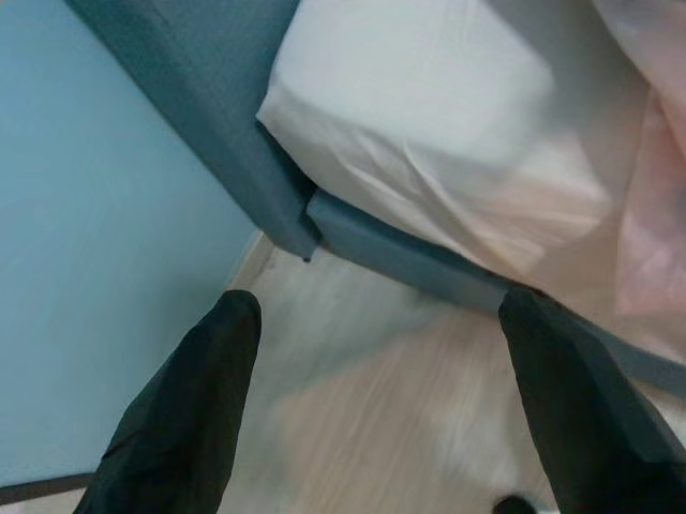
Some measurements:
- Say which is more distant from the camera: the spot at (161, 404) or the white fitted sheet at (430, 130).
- the white fitted sheet at (430, 130)
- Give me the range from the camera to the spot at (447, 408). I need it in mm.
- 650 millimetres
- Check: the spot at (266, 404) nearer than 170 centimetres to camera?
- yep
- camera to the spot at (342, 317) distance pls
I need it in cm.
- 73.7 centimetres
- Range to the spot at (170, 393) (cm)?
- 6.8 centimetres
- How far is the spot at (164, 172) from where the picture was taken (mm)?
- 502 millimetres
